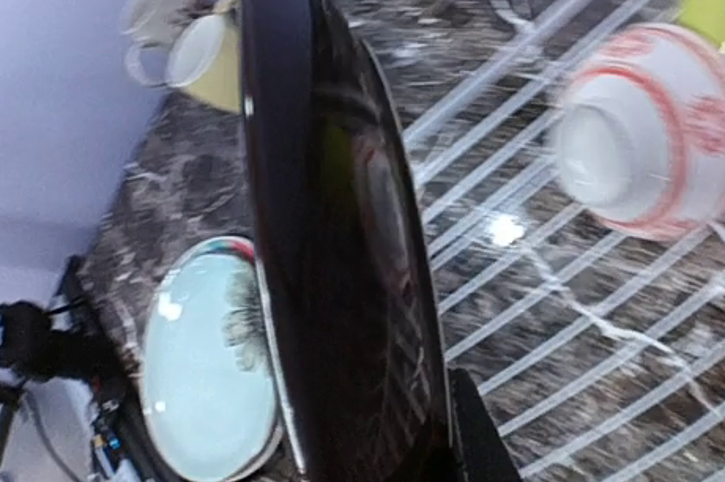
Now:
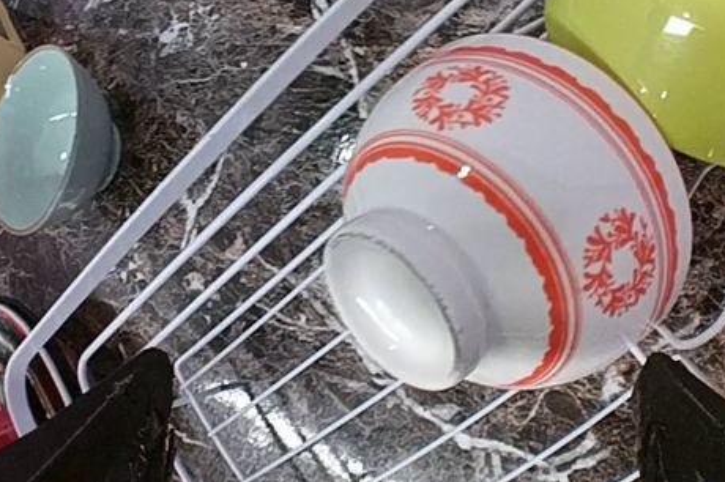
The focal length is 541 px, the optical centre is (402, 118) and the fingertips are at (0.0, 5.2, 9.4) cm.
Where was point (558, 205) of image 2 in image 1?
[679, 89]
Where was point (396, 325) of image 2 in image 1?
[585, 176]
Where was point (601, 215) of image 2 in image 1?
[700, 96]
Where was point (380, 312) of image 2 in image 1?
[578, 169]
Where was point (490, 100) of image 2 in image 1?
[646, 45]
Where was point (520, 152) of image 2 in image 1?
[661, 67]
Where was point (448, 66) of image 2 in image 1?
[622, 36]
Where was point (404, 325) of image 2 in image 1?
[591, 174]
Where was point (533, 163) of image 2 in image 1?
[667, 71]
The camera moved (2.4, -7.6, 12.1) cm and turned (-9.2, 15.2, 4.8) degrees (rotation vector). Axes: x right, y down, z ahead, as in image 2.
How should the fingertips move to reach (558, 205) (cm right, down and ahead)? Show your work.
Match in image 1: (679, 89)
Lens distortion: large, but it mostly cancels out here
Corrected for the turn = (679, 89) rotated by (9.2, -15.2, -4.8) degrees = (514, -9)
Parallax in y = -9 - 205 = -214 px
Pixels from centre = -9 - 118 = -127 px
Depth = (focal length * move down - pixels from centre * move ahead) / parallax = (541 * (-7.6) - (-127) * 12.1) / (-214) = (-4111.6 - (-1536.7)) / (-214) = -2574.9 / (-214) = 12.0 cm
Right of the camera ≈ 3.6 cm
Down from the camera ≈ 2.0 cm
From the fingertips = (right, down, depth) - fingertips = (3.6, 2.0, 12.0) - (0.0, 5.2, 9.4) = (3.6, -3.2, 2.6) cm
If I closed now, would that point be between the fingertips? no
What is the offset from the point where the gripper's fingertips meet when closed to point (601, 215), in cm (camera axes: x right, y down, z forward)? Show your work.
Match in image 1: (700, 96)
Lens distortion: large, but it mostly cancels out here
Corrected for the turn = (700, 96) rotated by (9.2, -15.2, -4.8) degrees = (531, -4)
Parallax in y = -4 - 215 = -219 px
Pixels from centre = -4 - 118 = -122 px
Depth = (focal length * move down - pixels from centre * move ahead) / parallax = (541 * (-7.6) - (-122) * 12.1) / (-219) = (-4111.6 - (-1476.2)) / (-219) = -2635.4 / (-219) = 12.0 cm
Right of the camera ≈ 4.7 cm
Down from the camera ≈ 2.3 cm
From the fingertips = (right, down, depth) - fingertips = (4.7, 2.3, 12.0) - (0.0, 5.2, 9.4) = (4.7, -2.9, 2.6) cm
If I closed now, would that point be between the fingertips? no
